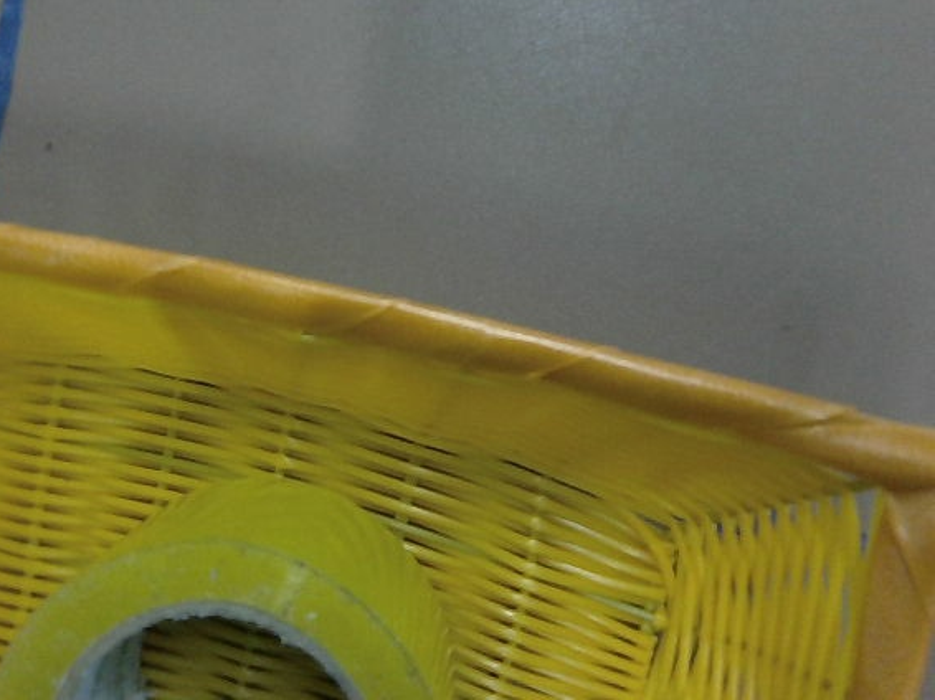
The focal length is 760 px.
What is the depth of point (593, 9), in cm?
22.8
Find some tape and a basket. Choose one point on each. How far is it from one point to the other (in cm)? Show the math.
Tape: at (280, 555), depth ≈ 17.2 cm
Basket: at (628, 525), depth ≈ 21.3 cm
Offset across the image ≈ 9.1 cm
Depth offset = 21.3 - 17.2 = 4.1 cm
Straight-line distance = √(offset across the image² + depth offset²) = √(9.1² + 4.1²) = 10.0 cm
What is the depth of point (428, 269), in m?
0.230
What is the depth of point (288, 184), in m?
0.232
